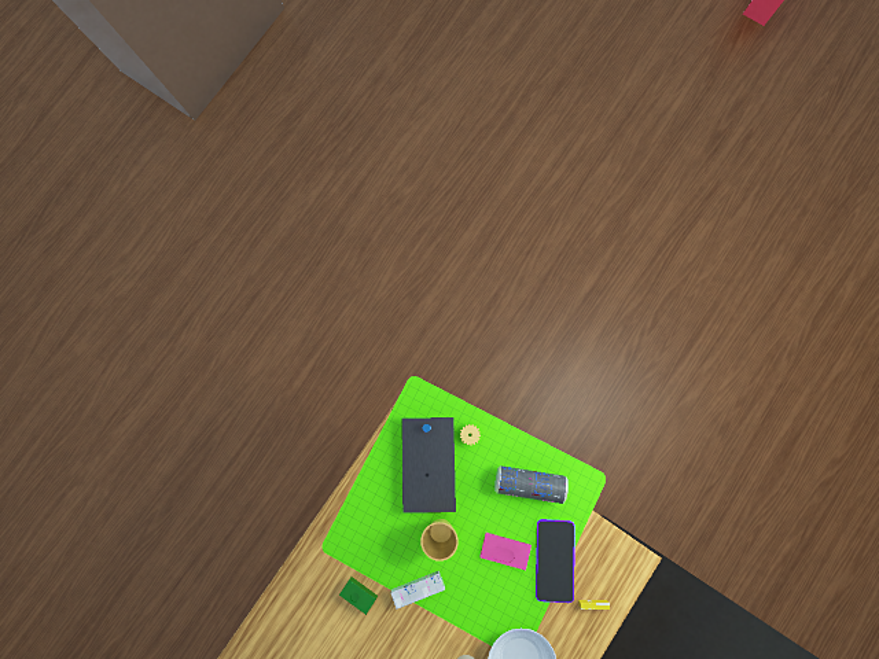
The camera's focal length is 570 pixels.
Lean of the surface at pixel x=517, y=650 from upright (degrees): 90
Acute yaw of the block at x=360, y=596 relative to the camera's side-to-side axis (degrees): 34
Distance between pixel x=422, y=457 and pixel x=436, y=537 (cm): 15.8
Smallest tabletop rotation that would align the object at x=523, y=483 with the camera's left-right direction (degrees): 9
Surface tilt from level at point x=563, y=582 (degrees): 0
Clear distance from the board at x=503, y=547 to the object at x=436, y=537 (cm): 6.0
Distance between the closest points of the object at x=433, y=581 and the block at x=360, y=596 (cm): 3.0
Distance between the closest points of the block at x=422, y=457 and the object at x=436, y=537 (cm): 1.3
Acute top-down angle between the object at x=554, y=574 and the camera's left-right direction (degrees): 87
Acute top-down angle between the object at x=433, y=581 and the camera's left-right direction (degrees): 21
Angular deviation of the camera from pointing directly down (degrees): 9
